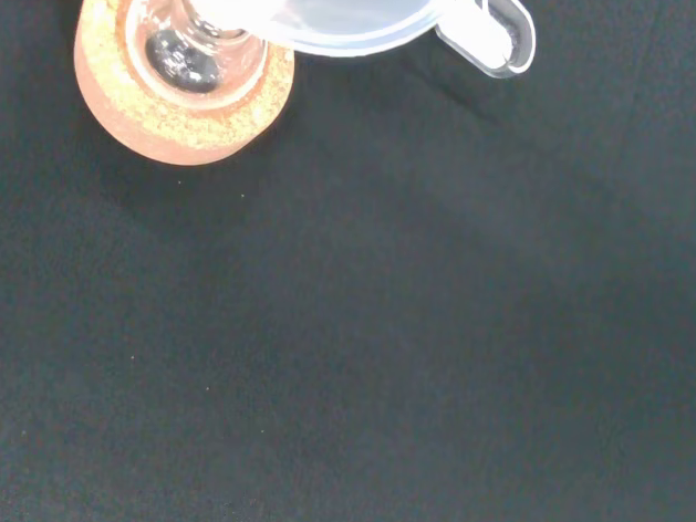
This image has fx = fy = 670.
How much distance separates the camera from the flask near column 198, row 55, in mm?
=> 246 millimetres
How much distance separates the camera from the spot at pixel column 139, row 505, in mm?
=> 259 millimetres
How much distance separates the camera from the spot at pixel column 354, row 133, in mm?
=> 313 millimetres
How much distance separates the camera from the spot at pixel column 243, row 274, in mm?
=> 284 millimetres
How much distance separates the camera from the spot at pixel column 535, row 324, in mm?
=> 352 millimetres
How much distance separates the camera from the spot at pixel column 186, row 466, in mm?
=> 267 millimetres
